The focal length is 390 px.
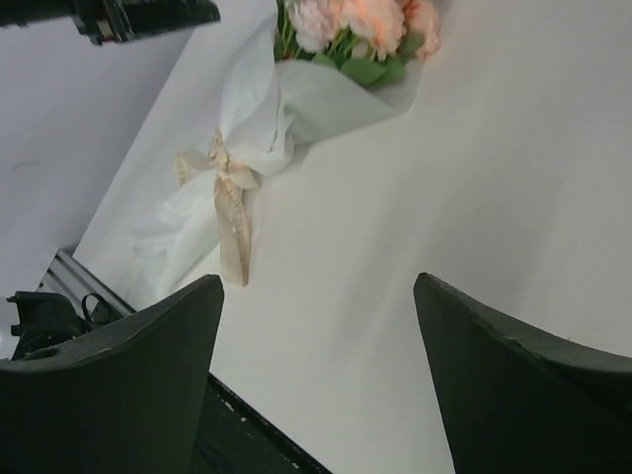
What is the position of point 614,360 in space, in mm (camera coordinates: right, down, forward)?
(51, 22, 68)

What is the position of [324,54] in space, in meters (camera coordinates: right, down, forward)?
(0.002, -0.198, 0.427)

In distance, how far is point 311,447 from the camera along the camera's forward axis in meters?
0.360

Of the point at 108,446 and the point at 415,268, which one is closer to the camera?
the point at 108,446

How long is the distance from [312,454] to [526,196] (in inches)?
11.89

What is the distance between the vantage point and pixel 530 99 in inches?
14.30

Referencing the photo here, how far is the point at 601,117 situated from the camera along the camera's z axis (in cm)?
32.8

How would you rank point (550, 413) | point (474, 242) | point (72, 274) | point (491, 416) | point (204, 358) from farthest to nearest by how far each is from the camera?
point (72, 274)
point (474, 242)
point (204, 358)
point (491, 416)
point (550, 413)

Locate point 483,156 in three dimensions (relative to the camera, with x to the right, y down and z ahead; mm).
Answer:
(152, -74, 368)

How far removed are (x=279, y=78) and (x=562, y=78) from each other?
0.265 m

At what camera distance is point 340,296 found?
1.299 feet

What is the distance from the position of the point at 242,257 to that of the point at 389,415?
24.1 centimetres

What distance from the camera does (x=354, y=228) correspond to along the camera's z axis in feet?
1.355

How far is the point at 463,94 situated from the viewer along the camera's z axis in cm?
40.0

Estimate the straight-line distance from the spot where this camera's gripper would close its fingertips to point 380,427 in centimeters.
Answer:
24.5

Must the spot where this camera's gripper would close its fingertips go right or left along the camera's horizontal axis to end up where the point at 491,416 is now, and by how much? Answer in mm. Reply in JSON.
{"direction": "right", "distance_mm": 38}

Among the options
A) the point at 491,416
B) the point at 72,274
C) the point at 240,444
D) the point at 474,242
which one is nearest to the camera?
the point at 491,416

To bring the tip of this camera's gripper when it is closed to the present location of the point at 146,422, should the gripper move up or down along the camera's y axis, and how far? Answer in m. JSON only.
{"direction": "down", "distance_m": 0.025}

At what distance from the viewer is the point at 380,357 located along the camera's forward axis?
13.99 inches

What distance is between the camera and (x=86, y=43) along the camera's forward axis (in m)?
0.643

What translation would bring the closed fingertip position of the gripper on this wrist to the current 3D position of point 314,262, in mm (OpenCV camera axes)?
(-7, 12, 276)

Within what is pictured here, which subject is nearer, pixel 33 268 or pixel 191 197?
pixel 191 197

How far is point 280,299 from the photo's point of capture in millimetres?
431

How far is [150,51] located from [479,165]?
64.9 centimetres

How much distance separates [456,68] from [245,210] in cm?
29.7

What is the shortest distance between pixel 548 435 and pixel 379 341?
0.997ft

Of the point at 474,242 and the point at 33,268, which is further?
the point at 33,268
